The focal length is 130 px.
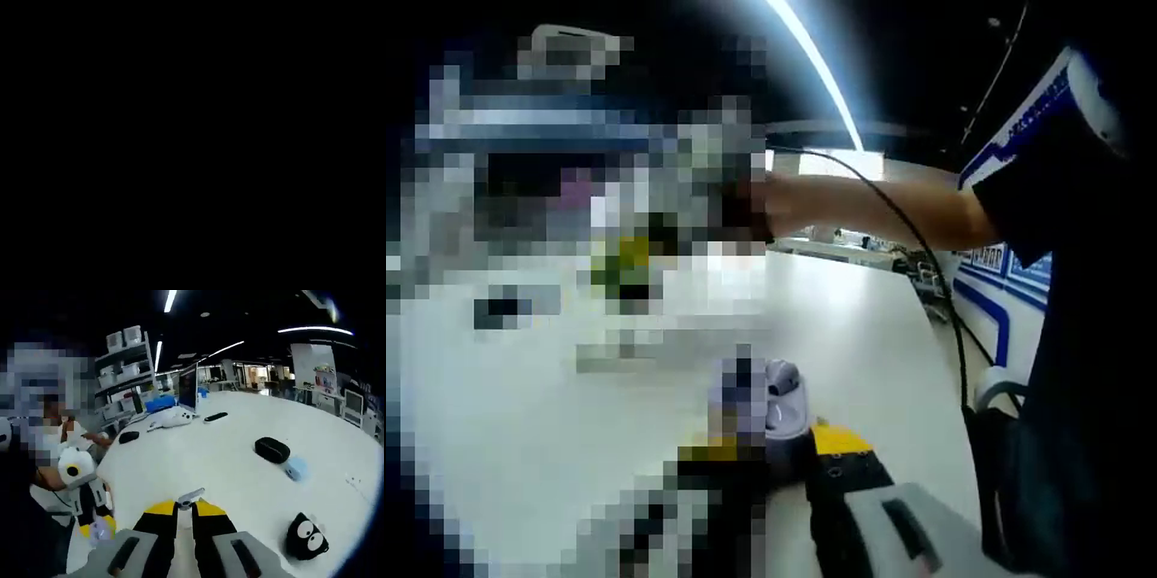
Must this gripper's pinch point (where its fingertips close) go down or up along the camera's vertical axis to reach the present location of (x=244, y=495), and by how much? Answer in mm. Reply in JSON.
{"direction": "down", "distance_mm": 31}

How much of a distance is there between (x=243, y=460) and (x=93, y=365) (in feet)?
8.327

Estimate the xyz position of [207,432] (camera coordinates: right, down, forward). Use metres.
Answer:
(0.067, -0.030, 0.416)

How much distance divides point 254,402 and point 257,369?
542.8 centimetres

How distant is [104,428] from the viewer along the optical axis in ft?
5.552

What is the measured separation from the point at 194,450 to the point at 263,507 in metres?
0.224

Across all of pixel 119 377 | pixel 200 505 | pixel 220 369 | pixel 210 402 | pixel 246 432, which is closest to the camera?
pixel 200 505

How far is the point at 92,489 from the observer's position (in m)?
0.171

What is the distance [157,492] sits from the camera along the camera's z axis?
22.2 cm

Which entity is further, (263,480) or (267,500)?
(263,480)

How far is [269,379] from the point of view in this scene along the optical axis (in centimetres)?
416.7

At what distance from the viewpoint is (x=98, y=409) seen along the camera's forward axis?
1.730 m

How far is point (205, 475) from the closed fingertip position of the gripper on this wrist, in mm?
116

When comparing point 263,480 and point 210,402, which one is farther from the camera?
point 210,402

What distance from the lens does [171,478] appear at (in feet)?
0.832

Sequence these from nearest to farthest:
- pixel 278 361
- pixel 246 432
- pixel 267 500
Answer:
pixel 267 500 < pixel 246 432 < pixel 278 361

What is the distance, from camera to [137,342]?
1525 mm

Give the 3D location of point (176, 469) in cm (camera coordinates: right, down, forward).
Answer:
(-2.4, 6.1, 27.7)

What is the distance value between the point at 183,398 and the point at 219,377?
19.275ft

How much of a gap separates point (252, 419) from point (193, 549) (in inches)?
18.34

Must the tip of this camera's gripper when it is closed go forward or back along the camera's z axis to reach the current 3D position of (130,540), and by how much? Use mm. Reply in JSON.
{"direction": "back", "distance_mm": 80}

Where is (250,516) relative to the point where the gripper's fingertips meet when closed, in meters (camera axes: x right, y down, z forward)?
(0.078, 0.050, 0.011)

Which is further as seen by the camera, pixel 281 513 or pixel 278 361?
pixel 278 361

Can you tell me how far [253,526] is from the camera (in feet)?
0.404

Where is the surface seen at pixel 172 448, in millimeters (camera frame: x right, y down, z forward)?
(-46, 21, 368)

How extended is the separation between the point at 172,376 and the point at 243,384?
11.428ft

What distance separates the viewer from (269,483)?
7.10 inches
